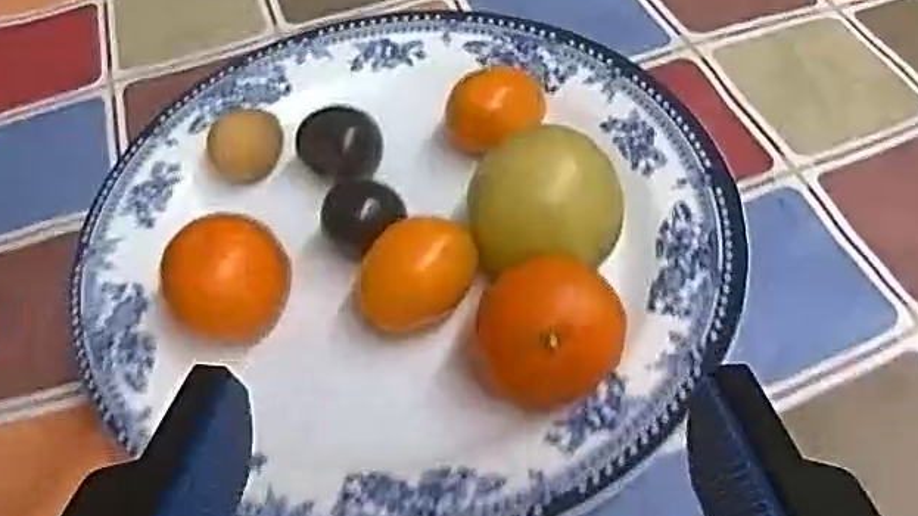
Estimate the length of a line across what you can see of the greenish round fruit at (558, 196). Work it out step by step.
Physical span ≈ 4.6 cm
Endpoints: (467, 205), (623, 190)
Span in the image = sqrt((623 - 467)^2 + (205 - 190)^2) = 157 px
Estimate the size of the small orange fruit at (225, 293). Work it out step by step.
Physical span ≈ 3.8 cm
Endpoints: (225, 213), (225, 341)
Span in the image = 341 - 213 = 128 px
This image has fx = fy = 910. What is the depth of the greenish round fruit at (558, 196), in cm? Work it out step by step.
Distance = focal length * physical span / span in the image = 910 * 4.6 / 157 = 26.7 cm
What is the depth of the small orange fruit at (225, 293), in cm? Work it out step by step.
Distance = focal length * physical span / span in the image = 910 * 3.8 / 128 = 27.0 cm
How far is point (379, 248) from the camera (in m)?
0.26
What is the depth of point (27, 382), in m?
0.26
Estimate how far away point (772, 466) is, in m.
0.09
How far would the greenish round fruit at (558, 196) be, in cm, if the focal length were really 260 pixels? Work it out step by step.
Distance = focal length * physical span / span in the image = 260 * 4.6 / 157 = 7.6 cm
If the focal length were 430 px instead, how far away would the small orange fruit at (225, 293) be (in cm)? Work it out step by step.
Distance = focal length * physical span / span in the image = 430 * 3.8 / 128 = 12.8 cm
